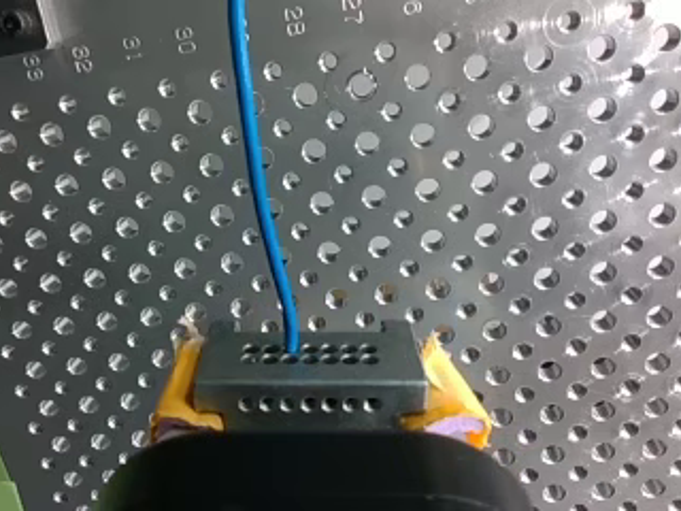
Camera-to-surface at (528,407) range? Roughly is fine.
27 cm
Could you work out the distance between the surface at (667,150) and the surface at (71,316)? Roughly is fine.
24 cm
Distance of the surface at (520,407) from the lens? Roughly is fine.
27 cm
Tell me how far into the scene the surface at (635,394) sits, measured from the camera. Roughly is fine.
26 cm
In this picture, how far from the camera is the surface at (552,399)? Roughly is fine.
27 cm
